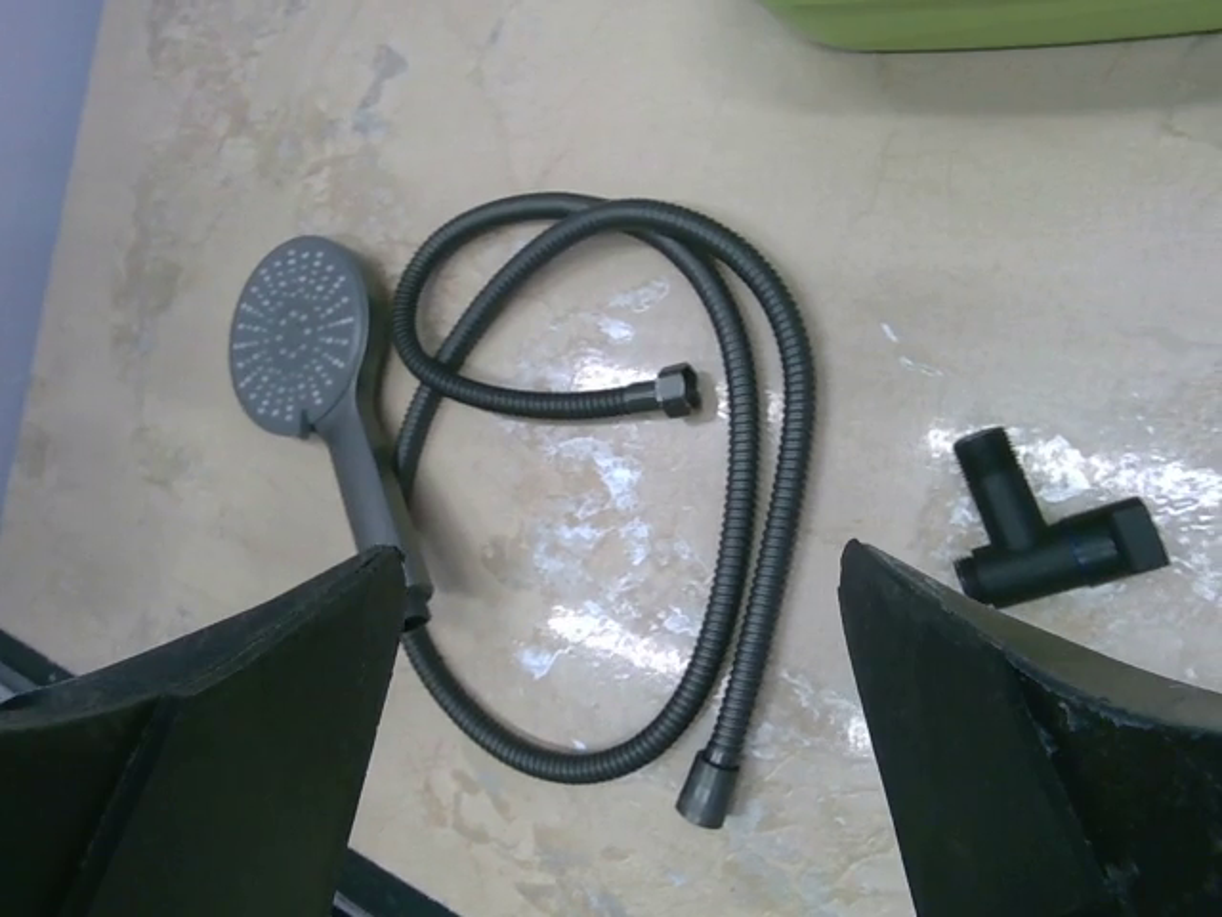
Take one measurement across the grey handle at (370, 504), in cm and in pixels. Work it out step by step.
Physical span ≈ 3.0 cm
Opposite edges: (347, 512), (401, 494)
Span in the image = sqrt((401 - 347)^2 + (512 - 494)^2) = 57 px
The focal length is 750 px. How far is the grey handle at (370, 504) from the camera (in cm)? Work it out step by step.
Distance from the camera = focal length * physical span / span in the image = 750 * 3.0 / 57 = 39.5 cm
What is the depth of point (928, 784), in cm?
10.5
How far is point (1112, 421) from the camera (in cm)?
27.0
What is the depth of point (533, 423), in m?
0.385
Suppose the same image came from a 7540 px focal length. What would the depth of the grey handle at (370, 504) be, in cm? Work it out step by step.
Distance from the camera = focal length * physical span / span in the image = 7540 * 3.0 / 57 = 396.8 cm
